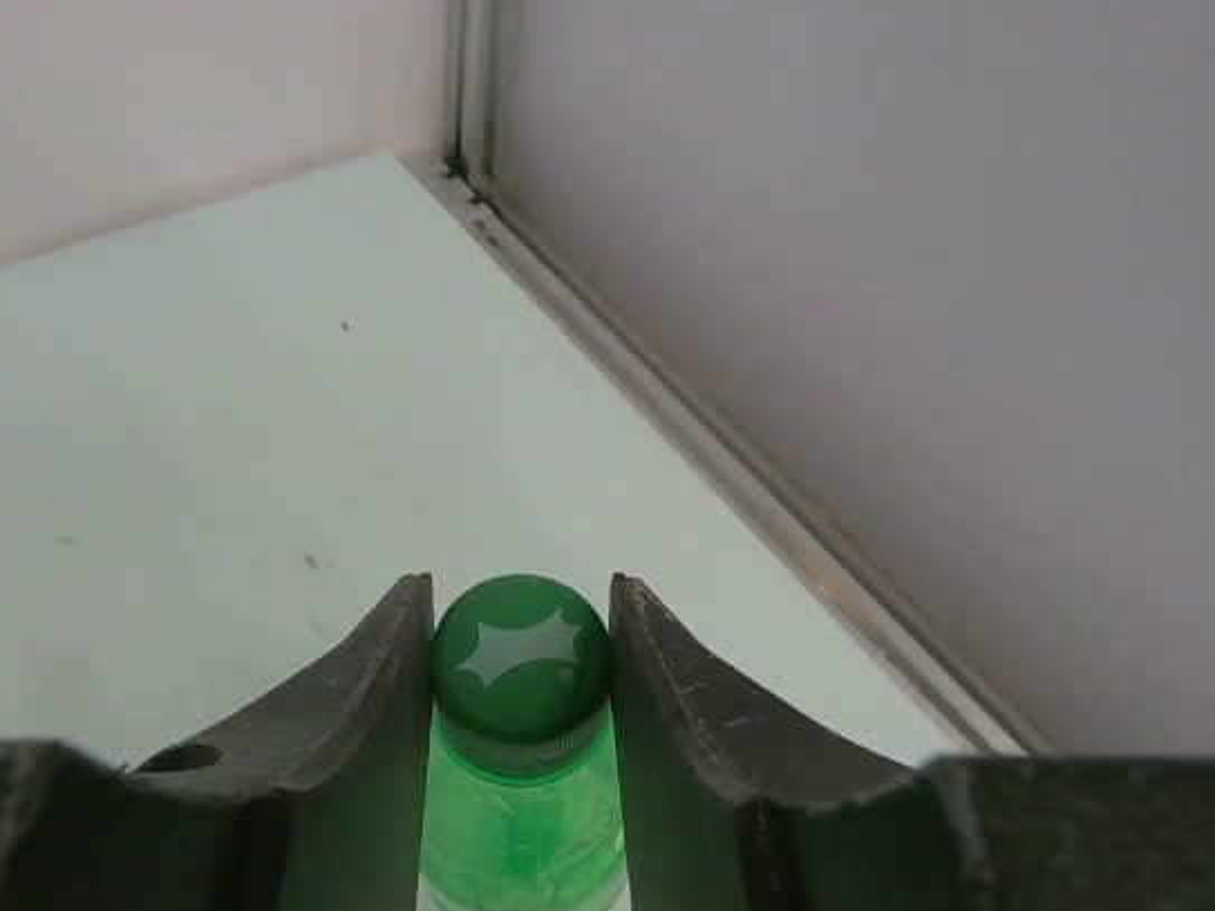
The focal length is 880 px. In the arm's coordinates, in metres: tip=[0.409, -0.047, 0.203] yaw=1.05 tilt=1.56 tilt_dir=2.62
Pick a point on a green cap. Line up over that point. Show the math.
Green cap: at (522, 643)
Going straight down, the gripper lands at: (522, 601)
Offset right in the picture ≈ 0.000 m
Offset up in the picture ≈ -0.014 m
Picture right, in the arm's axes = (cos(yaw), sin(yaw)) = (cos(1.05), sin(1.05)) = (0.498, 0.867)
Picture up, in the arm's axes = (-sin(yaw), cos(yaw)) = (-0.867, 0.498)
Move = offset right × picture right + offset up × picture up = 0.000 × (0.498, 0.867) + (-0.014) × (-0.867, 0.498) = (0.012, -0.007) m
New position = tip + move = (0.409, -0.047) + (0.012, -0.007) = (0.421, -0.054) m
Length of the move = √(0.012² + (-0.007)²) = 0.014 m
Lined up already (within 0.02 m)? 0.014 < 0.02, so yes
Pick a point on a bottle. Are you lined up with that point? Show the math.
Bottle: at (522, 853)
Going straight down, the gripper lands at: (522, 601)
Offset right in the picture ≈ 0.002 m
Offset up in the picture ≈ -0.026 m
Picture right, in the arm's axes = (cos(yaw), sin(yaw)) = (cos(1.05), sin(1.05)) = (0.498, 0.867)
Picture up, in the arm's axes = (-sin(yaw), cos(yaw)) = (-0.867, 0.498)
Move = offset right × picture right + offset up × picture up = 0.002 × (0.498, 0.867) + (-0.026) × (-0.867, 0.498) = (0.024, -0.011) m
New position = tip + move = (0.409, -0.047) + (0.024, -0.011) = (0.433, -0.058) m
Length of the move = √(0.024² + (-0.011)²) = 0.026 m
Lined up (within 0.02 m)? 0.026 ≥ 0.02, so no
